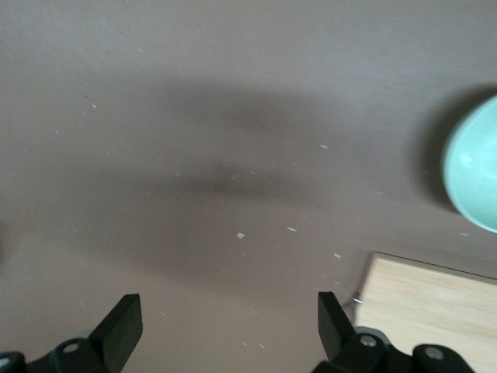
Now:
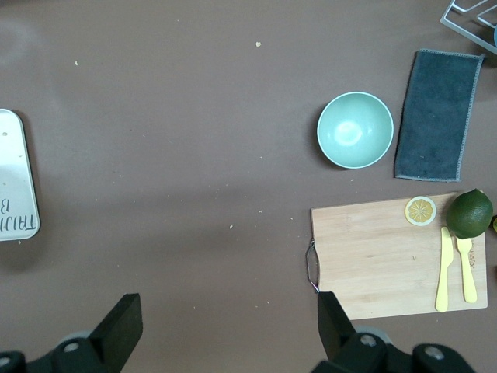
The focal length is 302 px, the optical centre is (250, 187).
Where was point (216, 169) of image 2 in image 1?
[243, 141]
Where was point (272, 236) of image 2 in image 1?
[298, 269]
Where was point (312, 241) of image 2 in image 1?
[356, 299]
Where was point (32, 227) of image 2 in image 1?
out of view
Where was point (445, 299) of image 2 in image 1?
out of view
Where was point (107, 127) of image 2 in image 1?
[88, 18]
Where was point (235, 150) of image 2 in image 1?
[285, 120]
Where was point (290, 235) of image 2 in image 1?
[326, 278]
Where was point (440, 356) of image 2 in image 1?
on the gripper
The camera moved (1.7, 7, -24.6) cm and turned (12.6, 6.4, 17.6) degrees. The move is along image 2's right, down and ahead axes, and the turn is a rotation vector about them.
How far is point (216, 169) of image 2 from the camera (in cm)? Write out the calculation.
Same point in image 1: (243, 141)
Lens distortion: small
With the camera's turn undone = (243, 141) rotated by (-12.6, -6.4, -17.6) degrees = (206, 216)
Parallax in y = 216 - 169 = 47 px
Pixels from centre = 216 - 187 = 29 px
Depth = (focal length × move down - pixels from centre × move ahead) / parallax = (302 × 7 - 29 × (-24.6)) / 47 = (2114 - (-713.4)) / 47 = 2827.4 / 47 = 60.2 cm
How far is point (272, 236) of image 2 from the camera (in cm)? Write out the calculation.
Same point in image 1: (298, 269)
Lens distortion: small
With the camera's turn undone = (298, 269) rotated by (-12.6, -6.4, -17.6) degrees = (301, 328)
Parallax in y = 328 - 236 = 92 px
Pixels from centre = 328 - 187 = 141 px
Depth = (focal length × move down - pixels from centre × move ahead) / parallax = (302 × 7 - 141 × (-24.6)) / 92 = (2114 - (-3468.6)) / 92 = 5582.6 / 92 = 60.7 cm
